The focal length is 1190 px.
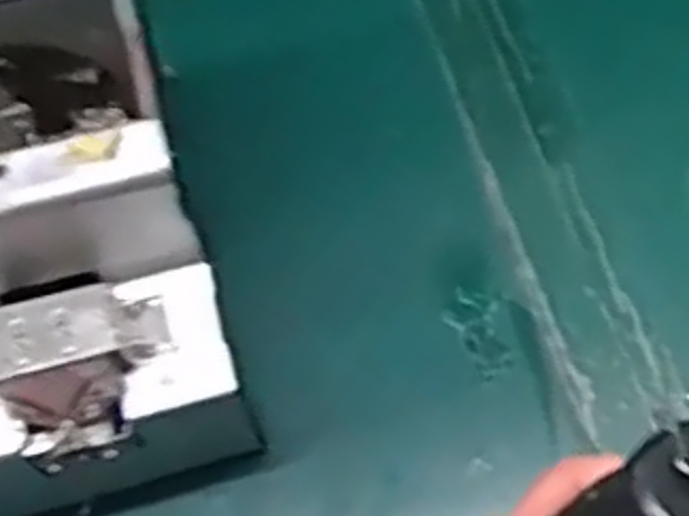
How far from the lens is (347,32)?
0.568 metres

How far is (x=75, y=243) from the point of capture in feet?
1.437

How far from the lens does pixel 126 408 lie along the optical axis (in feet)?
1.446

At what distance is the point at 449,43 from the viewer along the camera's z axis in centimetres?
58.1

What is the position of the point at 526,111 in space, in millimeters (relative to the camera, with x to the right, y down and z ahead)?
(90, -72, 573)

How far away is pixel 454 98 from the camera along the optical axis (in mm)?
569

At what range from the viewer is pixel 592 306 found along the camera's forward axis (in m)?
0.526

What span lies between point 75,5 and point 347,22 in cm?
15.5

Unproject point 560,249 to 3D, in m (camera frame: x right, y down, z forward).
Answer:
(0.100, -0.004, 0.541)

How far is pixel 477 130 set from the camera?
565 mm

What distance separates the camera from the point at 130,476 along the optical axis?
48.6cm

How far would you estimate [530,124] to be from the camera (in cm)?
57.1

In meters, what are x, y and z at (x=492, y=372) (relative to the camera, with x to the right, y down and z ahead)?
(0.065, 0.050, 0.513)

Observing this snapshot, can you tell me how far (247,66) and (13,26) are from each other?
131 millimetres
